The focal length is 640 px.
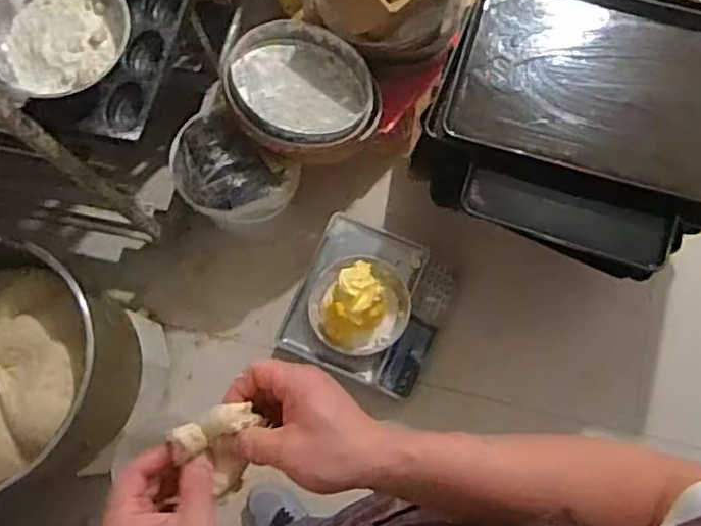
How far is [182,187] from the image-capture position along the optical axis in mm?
1402

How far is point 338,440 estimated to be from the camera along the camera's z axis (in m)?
0.457

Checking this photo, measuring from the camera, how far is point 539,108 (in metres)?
1.251

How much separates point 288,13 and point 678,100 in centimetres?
101.1

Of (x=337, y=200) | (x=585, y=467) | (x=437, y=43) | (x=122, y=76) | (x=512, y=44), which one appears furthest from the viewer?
(x=337, y=200)

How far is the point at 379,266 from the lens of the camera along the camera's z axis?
4.793ft

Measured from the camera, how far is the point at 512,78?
1262mm

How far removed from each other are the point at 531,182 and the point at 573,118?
153 millimetres

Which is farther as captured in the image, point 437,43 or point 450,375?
point 450,375

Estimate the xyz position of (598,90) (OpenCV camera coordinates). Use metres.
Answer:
(0.499, -0.347, 1.245)

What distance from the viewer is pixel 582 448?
1.488ft

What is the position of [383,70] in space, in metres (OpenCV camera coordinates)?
(0.076, -0.446, 1.475)

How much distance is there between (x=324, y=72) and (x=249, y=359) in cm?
71.1

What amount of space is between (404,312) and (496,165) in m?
0.398

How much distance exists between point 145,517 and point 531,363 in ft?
4.270

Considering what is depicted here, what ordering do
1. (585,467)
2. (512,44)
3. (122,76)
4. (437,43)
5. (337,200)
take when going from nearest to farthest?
(585,467) < (122,76) < (512,44) < (437,43) < (337,200)

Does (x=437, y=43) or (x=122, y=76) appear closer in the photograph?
(x=122, y=76)

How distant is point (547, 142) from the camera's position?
4.052 ft

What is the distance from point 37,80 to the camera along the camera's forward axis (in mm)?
1035

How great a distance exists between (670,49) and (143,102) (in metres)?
0.991

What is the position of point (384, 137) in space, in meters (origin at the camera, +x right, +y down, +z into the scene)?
(0.085, -0.315, 1.601)

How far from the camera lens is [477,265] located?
65.14 inches
